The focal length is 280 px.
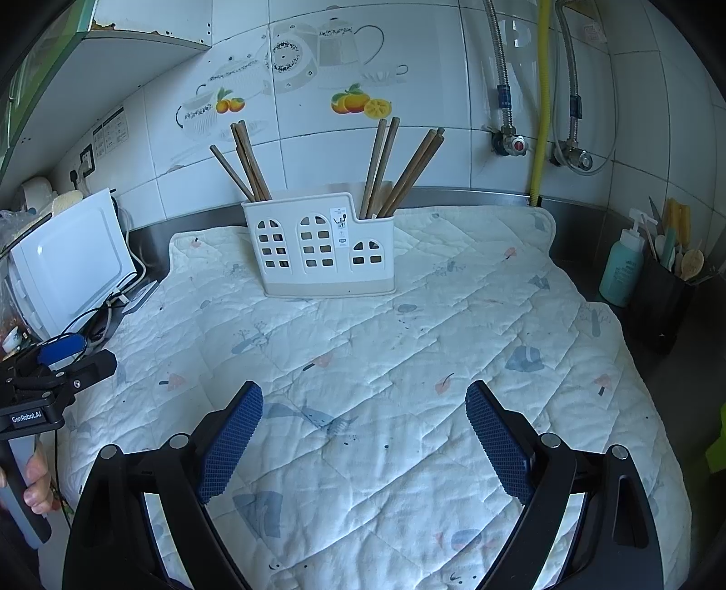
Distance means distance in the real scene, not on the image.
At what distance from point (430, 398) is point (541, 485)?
0.186 metres

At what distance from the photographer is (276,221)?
329 millimetres

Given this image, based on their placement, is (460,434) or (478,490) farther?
(460,434)

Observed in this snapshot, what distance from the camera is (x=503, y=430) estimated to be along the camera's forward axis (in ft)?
0.248

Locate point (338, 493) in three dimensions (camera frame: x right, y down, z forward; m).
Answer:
(-0.018, 0.140, 0.162)

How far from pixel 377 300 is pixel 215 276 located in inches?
12.60

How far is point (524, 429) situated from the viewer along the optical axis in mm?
72

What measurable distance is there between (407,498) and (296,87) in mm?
561

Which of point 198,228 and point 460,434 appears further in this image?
point 198,228

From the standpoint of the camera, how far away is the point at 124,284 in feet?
1.582

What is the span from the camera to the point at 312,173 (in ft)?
1.516

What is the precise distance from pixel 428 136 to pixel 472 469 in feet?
0.931

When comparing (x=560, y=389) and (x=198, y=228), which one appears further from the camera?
(x=198, y=228)

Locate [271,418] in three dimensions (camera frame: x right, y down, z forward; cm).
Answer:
(-8.1, 10.8, 22.1)

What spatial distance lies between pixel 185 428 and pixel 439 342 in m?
0.276

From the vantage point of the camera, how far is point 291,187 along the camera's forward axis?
0.479m

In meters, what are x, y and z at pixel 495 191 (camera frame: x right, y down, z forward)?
(0.235, -0.187, 0.436)

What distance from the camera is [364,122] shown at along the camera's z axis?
404 mm

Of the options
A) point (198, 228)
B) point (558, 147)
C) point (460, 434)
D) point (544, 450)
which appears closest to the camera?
point (544, 450)

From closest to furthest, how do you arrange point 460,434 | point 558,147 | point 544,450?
point 544,450, point 460,434, point 558,147

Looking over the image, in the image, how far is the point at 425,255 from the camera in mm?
465

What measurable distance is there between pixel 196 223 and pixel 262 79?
32.6 cm

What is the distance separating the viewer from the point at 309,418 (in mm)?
221
